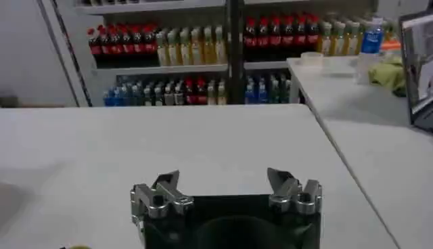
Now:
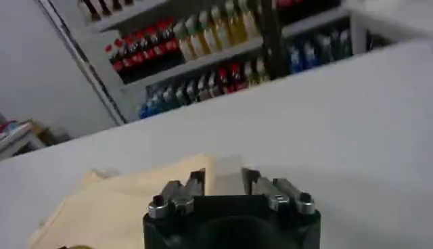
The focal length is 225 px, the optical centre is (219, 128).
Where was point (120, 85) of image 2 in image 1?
[93, 67]
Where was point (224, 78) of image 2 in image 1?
[189, 87]
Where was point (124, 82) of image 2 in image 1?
[98, 66]
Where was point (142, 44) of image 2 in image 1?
[124, 39]
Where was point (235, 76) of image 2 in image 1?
[199, 89]
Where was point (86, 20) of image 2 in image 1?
[76, 1]
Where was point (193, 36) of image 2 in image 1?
[171, 46]
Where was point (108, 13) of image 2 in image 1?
[99, 2]
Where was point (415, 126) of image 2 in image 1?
[271, 150]
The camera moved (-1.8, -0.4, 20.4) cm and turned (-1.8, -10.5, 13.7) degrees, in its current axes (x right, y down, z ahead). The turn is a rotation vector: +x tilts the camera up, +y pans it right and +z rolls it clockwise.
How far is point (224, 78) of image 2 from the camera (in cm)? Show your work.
Match in image 1: (189, 87)
Lens distortion: small
With the camera's turn undone = (189, 87) rotated by (1.8, 10.5, -13.7) degrees = (220, 84)
Disparity in y = 84 - 78 = 6 px, too small to triangulate
Estimated depth ≈ 125.3 cm
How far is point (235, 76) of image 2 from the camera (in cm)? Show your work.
Match in image 1: (199, 89)
Lens distortion: small
With the camera's turn undone = (199, 89) rotated by (1.8, 10.5, -13.7) degrees = (230, 83)
Disparity in y = 83 - 76 = 7 px, too small to triangulate
Estimated depth ≈ 123.5 cm
